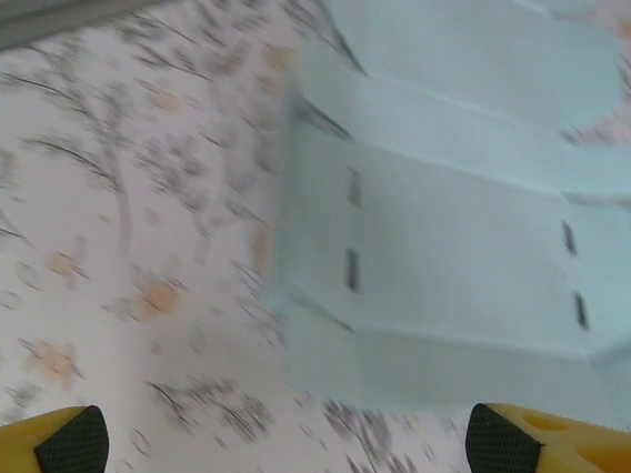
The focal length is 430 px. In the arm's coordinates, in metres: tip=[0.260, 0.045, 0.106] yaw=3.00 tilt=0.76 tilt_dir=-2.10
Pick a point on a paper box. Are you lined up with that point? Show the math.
Paper box: pixel (454, 255)
Where the gripper would land if lowered straight down: (210, 401)
Gap right in the picture ≈ 0.130 m
Gap up in the picture ≈ 0.072 m
Picture right, in the arm's axes = (cos(yaw), sin(yaw)) = (cos(3.00), sin(3.00)) = (-0.990, 0.141)
Picture up, in the arm's axes = (-sin(yaw), cos(yaw)) = (-0.141, -0.990)
Move = gap right × picture right + gap up × picture up = 0.130 × (-0.990, 0.141) + 0.072 × (-0.141, -0.990) = (-0.139, -0.053) m
Target = tip + move = (0.260, 0.045) + (-0.139, -0.053) = (0.121, -0.008) m
Length of the move = √((-0.139)² + (-0.053)²) = 0.149 m
Lined up (within 0.02 m)? 0.149 ≥ 0.02, so no
